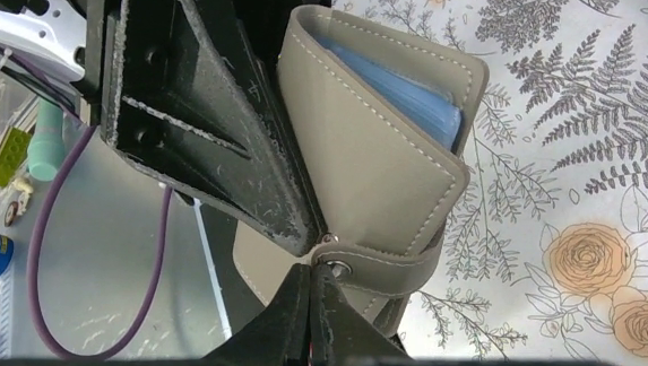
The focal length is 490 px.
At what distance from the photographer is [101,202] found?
56.6cm

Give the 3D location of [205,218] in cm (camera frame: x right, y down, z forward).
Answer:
(-10.8, 3.3, 44.2)

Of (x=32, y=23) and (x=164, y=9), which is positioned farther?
(x=32, y=23)

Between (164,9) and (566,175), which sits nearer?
(164,9)

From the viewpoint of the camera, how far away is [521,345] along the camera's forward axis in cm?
25.6

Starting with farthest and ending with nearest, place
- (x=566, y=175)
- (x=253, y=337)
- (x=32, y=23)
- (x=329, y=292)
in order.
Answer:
(x=32, y=23)
(x=566, y=175)
(x=329, y=292)
(x=253, y=337)

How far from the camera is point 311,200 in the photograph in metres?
0.154

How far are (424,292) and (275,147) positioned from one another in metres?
0.184

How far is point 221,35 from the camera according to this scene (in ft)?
0.475

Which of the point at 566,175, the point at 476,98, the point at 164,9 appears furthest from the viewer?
the point at 566,175

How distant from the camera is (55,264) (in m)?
0.580

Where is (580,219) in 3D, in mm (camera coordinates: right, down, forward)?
(138, 20, 263)

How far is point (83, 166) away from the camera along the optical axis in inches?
24.74

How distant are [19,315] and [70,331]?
13.5 cm

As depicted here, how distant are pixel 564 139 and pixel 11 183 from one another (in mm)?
783

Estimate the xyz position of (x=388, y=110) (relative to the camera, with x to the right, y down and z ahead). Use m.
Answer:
(0.017, -0.019, 0.133)

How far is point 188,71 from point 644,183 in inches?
9.06

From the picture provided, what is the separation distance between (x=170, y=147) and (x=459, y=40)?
24.8 cm

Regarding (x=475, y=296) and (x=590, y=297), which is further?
(x=475, y=296)

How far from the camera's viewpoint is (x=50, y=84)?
25.50 inches

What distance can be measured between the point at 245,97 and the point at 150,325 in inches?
13.87

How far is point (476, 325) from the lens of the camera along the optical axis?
0.273 m

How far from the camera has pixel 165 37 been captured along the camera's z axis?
16.2 centimetres
